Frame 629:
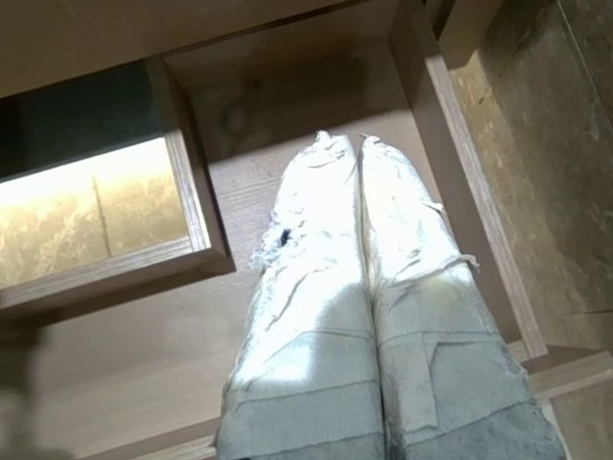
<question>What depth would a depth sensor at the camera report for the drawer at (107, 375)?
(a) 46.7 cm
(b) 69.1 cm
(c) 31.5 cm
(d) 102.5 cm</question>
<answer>b</answer>
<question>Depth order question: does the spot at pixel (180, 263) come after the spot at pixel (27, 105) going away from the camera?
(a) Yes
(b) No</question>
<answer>b</answer>
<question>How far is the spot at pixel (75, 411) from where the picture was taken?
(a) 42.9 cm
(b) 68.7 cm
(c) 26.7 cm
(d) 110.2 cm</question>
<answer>b</answer>
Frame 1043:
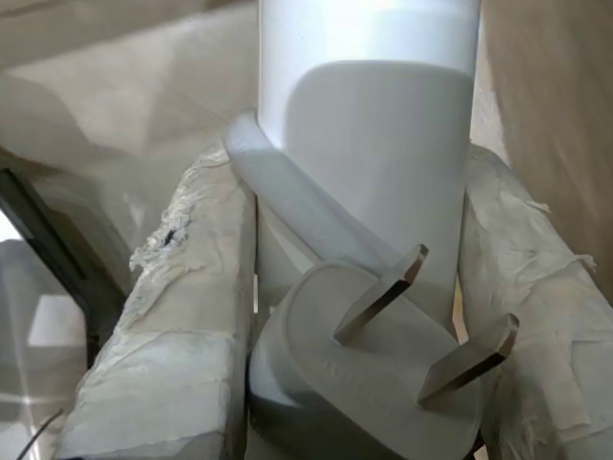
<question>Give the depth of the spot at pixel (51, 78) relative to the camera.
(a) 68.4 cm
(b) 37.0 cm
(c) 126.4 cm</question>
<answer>a</answer>
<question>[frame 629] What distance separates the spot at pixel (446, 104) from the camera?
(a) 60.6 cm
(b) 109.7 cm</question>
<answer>a</answer>
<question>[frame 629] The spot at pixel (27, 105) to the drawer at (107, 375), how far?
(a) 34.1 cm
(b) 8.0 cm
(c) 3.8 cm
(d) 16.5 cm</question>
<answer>a</answer>
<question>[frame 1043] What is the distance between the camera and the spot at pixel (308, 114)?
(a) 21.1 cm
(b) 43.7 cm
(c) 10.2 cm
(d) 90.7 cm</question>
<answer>c</answer>
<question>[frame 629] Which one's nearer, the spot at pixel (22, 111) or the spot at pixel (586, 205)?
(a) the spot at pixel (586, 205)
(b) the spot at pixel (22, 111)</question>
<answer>a</answer>
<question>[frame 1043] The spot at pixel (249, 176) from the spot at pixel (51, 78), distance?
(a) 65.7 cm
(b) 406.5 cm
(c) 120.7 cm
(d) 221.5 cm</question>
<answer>a</answer>
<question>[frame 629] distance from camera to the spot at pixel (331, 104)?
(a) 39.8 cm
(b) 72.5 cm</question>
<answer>b</answer>
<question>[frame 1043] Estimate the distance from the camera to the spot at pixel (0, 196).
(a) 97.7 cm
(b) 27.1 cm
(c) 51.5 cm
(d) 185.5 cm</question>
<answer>c</answer>
